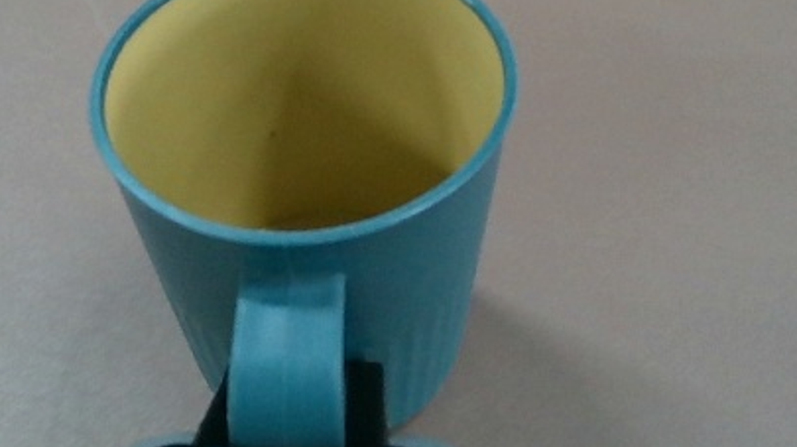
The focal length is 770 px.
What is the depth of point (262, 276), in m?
0.123
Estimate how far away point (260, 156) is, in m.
0.196
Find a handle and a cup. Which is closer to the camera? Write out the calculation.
Handle: pixel (286, 377), depth ≈ 11.2 cm
Cup: pixel (302, 109), depth ≈ 18.9 cm
Compare the depths: 11.2 < 18.9
Closer to the camera: handle
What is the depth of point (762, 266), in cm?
23.1
